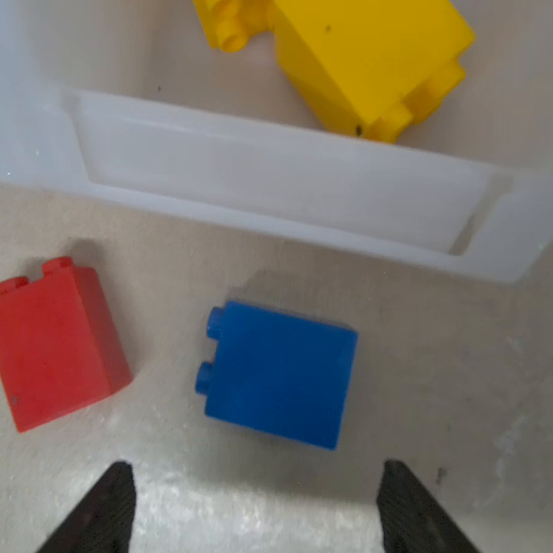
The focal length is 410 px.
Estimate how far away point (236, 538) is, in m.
0.130
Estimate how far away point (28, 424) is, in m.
0.121
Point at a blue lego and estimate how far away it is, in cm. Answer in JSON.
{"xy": [274, 380], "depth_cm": 11.5}
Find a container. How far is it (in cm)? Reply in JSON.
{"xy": [86, 95], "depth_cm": 8.9}
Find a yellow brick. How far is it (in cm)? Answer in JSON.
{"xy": [374, 35], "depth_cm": 9.6}
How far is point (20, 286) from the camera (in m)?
0.129
